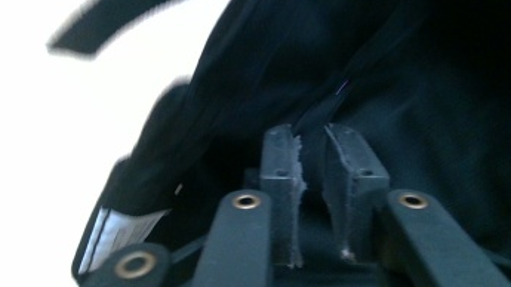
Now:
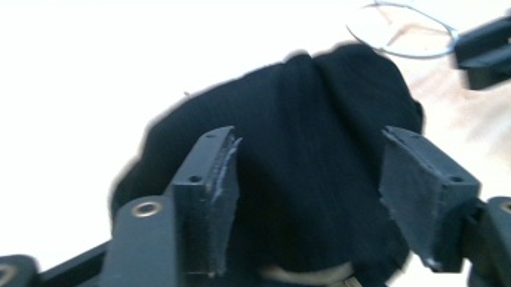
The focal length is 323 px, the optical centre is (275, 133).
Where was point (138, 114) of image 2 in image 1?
[138, 66]
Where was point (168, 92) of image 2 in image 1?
[181, 45]
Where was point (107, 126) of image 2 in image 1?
[94, 74]
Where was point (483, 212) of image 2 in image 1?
on the gripper
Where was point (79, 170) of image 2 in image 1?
[45, 130]
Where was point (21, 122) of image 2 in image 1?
out of view
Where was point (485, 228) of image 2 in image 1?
on the gripper
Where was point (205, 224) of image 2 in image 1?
on the gripper
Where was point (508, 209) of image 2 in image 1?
on the gripper
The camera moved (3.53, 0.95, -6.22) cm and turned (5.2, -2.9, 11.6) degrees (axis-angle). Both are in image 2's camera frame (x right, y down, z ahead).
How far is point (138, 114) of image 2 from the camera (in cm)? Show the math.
Same point in image 1: (138, 66)
Lens distortion: small
Corrected for the turn = (138, 66) rotated by (-5.2, 2.9, -11.6) degrees = (151, 123)
Shift in x = 151 - 138 = 13 px
Pixels from centre = 151 - 275 = -124 px
Depth = (focal length · move right - pixels from centre · move ahead) / shift = (323 · 3.53 - (-124) · (-6.22)) / 13 = (1140.19 - 771.28) / 13 = 368.91 / 13 = 28.4 cm
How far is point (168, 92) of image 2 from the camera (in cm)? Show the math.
Same point in image 1: (181, 45)
Lens distortion: small
Corrected for the turn = (181, 45) rotated by (-5.2, 2.9, -11.6) degrees = (188, 95)
Shift in x = 188 - 168 = 20 px
Pixels from centre = 188 - 275 = -87 px
Depth = (focal length · move right - pixels from centre · move ahead) / shift = (323 · 3.53 - (-87) · (-6.22)) / 20 = (1140.19 - 541.14) / 20 = 599.05 / 20 = 30.0 cm
